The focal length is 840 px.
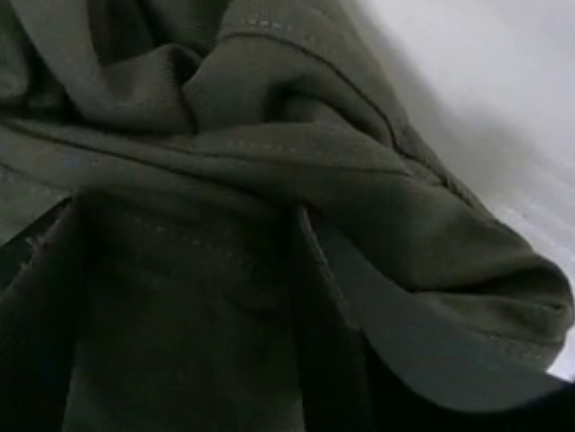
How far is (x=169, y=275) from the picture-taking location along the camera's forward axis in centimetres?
14.5

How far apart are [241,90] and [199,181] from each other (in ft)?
0.06

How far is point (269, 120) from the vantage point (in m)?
0.14

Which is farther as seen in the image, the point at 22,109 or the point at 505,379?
the point at 22,109

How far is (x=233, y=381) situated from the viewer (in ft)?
0.50

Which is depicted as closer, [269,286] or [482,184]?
[269,286]

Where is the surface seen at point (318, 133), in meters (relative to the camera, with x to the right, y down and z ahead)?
(0.005, -0.014, 0.138)

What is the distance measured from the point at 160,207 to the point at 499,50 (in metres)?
0.07

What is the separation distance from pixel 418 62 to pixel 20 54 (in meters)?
0.08

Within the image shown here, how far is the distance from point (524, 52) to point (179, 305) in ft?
0.27

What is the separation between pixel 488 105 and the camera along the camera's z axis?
0.555 ft

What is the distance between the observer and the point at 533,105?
0.17 meters

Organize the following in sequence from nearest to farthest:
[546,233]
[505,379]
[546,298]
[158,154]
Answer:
1. [505,379]
2. [158,154]
3. [546,298]
4. [546,233]

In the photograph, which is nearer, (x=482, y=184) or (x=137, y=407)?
(x=137, y=407)

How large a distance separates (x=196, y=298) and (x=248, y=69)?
4.1cm

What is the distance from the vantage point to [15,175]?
0.14 meters

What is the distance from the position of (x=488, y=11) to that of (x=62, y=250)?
0.308ft

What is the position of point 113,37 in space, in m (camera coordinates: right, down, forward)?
(-0.030, -0.031, 0.141)

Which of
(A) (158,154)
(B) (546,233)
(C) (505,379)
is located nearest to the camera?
(C) (505,379)

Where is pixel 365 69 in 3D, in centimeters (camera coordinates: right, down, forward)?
(1.4, -2.6, 14.8)

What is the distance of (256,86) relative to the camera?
0.14 meters

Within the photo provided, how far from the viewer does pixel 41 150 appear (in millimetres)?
136

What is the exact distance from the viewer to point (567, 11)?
161 millimetres
